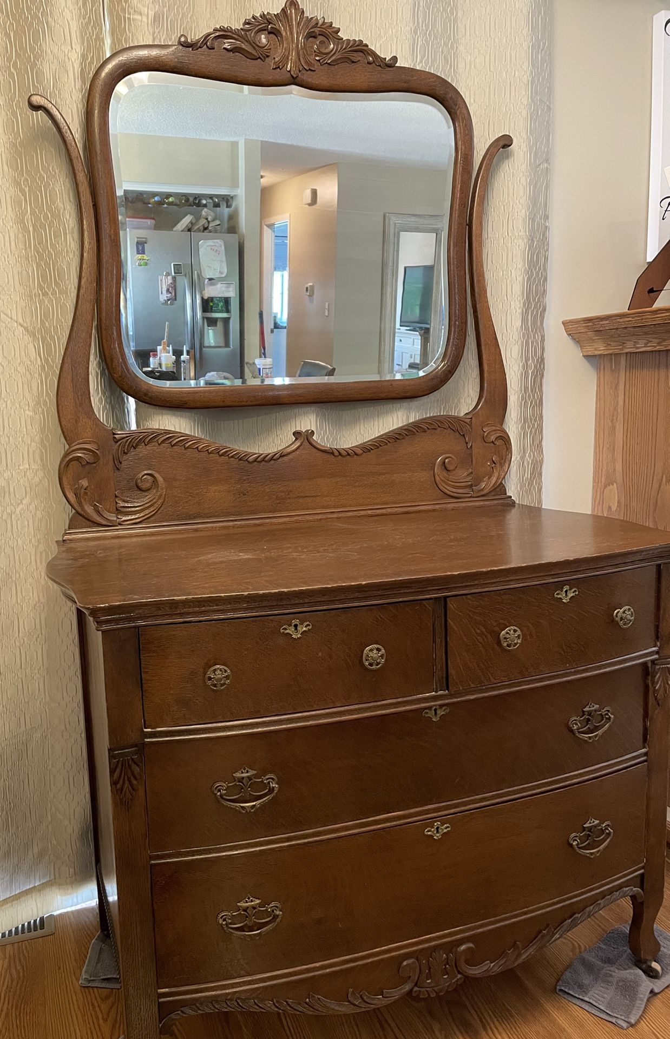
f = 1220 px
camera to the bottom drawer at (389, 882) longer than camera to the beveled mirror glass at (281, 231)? No.
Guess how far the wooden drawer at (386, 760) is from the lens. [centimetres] In camera coordinates, the wooden drawer at (386, 760) has a depth of 210.9 cm.
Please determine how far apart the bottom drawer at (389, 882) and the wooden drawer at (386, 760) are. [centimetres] Going straight from the bottom drawer at (389, 882) to the wooden drawer at (386, 760) covers 22.1 cm.
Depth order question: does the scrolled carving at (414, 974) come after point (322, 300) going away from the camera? No.
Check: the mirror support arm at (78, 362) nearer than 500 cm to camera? Yes.
